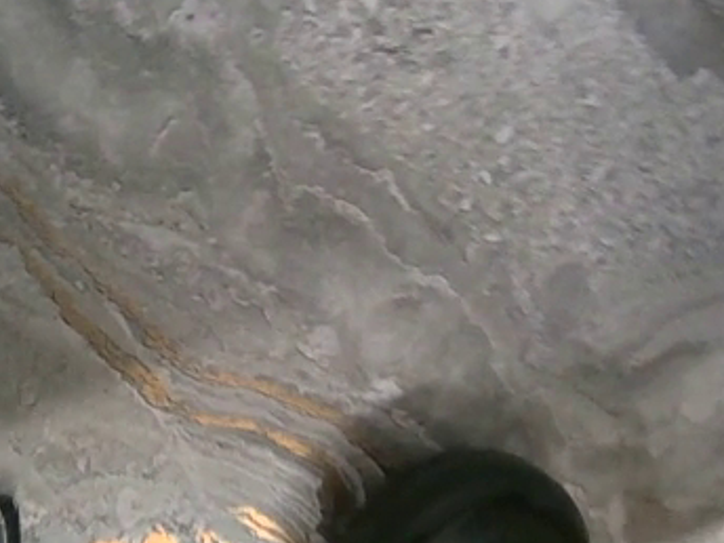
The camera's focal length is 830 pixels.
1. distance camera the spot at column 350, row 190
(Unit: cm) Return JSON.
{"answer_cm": 13.7}
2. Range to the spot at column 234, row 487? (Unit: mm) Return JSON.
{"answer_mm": 134}
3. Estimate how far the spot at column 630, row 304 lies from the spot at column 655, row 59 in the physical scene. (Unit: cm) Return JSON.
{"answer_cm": 4.7}
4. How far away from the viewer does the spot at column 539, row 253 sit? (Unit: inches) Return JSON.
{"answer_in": 6.2}
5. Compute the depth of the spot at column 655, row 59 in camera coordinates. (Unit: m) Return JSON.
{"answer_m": 0.164}
